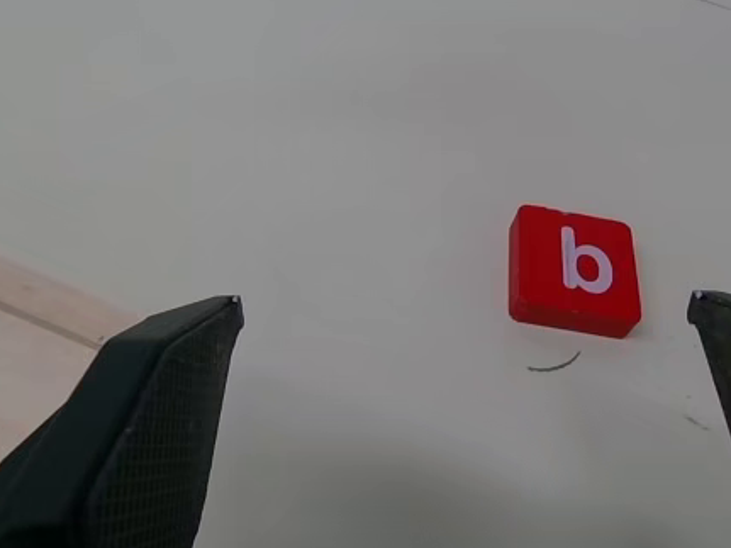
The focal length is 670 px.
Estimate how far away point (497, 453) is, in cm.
15.2
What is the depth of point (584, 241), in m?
0.190
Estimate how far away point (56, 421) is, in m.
0.065
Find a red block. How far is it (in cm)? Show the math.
Pixel: (572, 262)
Edges: (510, 261), (637, 282)
Span in pixels = sqrt((637 - 510)^2 + (282 - 261)^2) = 129 px
Actual span: about 3.6 cm
Distance from the camera = focal length * actual span / span in pixels = 670 * 3.6 / 129 = 18.7 cm
